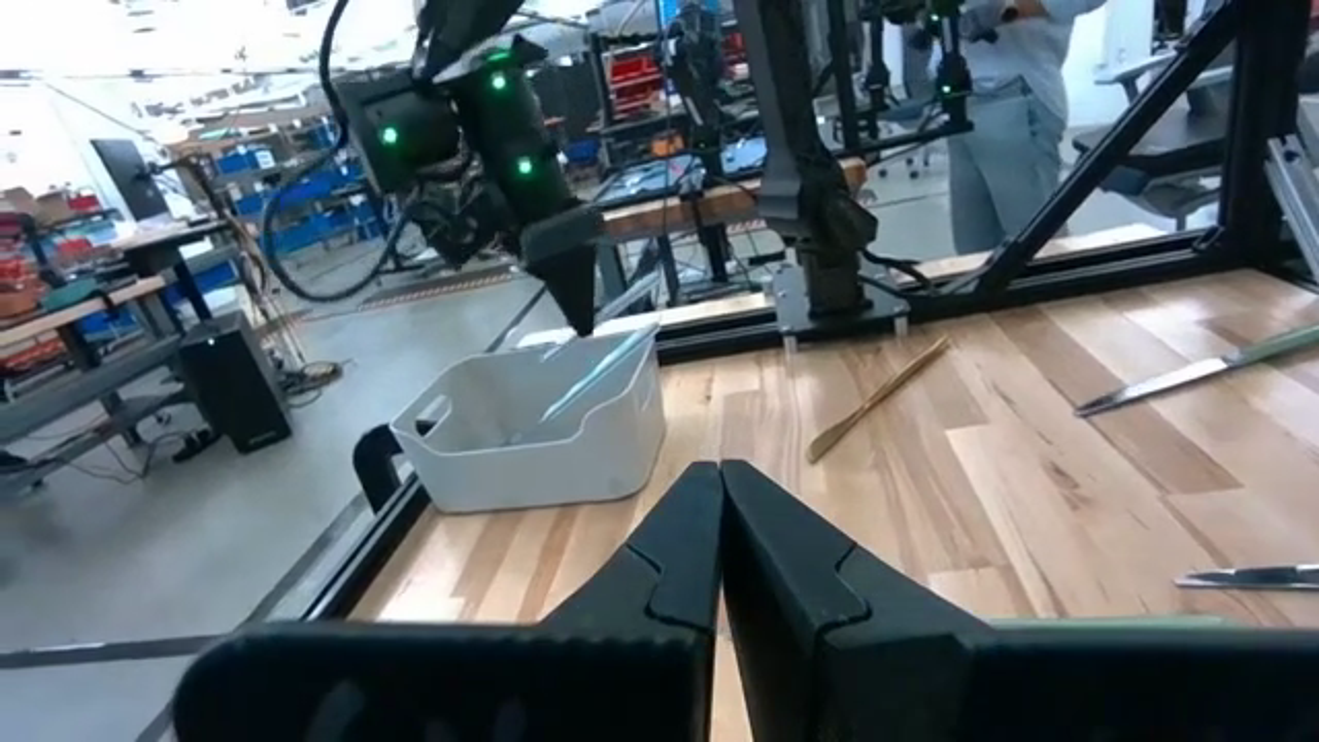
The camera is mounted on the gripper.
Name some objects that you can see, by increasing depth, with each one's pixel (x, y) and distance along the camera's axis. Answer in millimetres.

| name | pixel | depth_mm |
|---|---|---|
| knife | [1216, 578] | 311 |
| knife | [1293, 341] | 467 |
| white plastic basket | [475, 440] | 614 |
| black computer tower | [225, 367] | 3261 |
| blue storage bin | [97, 324] | 3433 |
| black monitor | [122, 159] | 3711 |

